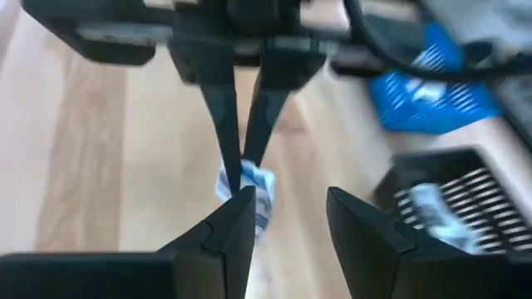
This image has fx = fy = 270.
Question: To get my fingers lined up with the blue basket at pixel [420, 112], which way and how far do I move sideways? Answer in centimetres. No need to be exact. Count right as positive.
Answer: 14

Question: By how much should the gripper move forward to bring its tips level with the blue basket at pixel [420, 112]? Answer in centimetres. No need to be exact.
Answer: 17

